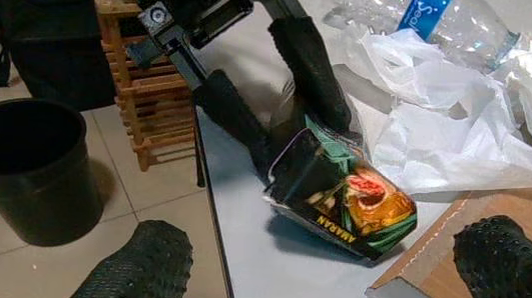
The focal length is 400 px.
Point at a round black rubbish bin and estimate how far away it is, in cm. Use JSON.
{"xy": [38, 182], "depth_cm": 76.6}
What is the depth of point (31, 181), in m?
0.758
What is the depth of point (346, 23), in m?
0.274
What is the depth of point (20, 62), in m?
1.053
